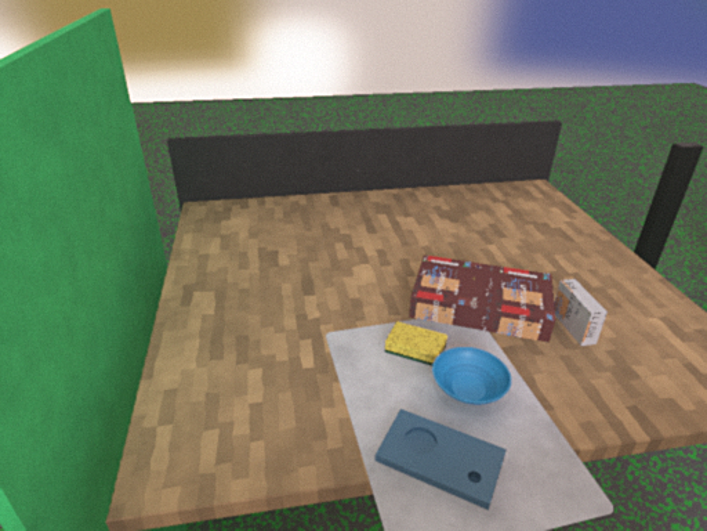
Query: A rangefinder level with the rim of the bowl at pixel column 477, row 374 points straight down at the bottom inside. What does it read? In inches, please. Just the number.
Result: 1.2
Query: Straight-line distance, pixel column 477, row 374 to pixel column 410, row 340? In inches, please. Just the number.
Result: 4.5
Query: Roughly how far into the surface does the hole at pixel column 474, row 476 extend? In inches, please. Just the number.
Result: 0.4
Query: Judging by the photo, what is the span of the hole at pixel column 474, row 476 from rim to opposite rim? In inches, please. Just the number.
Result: 0.7
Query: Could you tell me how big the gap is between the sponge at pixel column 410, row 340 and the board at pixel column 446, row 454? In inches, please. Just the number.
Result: 4.4
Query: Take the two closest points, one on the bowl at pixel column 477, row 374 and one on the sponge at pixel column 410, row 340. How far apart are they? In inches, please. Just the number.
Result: 0.4
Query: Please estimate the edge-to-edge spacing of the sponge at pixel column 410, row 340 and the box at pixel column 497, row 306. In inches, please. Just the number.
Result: 1.8
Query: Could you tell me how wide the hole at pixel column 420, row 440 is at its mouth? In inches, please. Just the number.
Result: 1.7
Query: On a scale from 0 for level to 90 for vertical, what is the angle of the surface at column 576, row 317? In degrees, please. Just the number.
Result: 90
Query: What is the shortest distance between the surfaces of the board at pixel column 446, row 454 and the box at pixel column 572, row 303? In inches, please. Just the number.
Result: 11.0
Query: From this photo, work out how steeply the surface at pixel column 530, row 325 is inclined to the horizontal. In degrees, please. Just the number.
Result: 90
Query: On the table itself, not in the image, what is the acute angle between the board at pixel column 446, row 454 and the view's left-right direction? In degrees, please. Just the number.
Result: 27
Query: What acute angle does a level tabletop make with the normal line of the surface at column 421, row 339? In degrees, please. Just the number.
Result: 90
